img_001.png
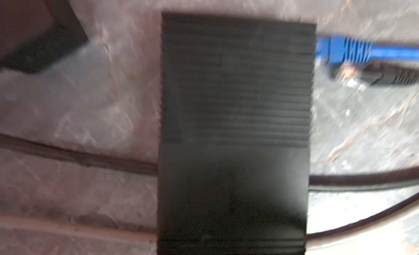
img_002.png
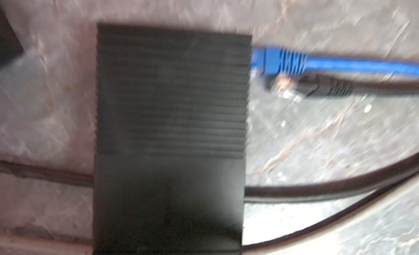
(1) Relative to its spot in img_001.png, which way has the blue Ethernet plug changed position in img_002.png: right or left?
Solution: left
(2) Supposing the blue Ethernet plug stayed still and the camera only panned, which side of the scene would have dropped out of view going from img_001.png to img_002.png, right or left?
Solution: left
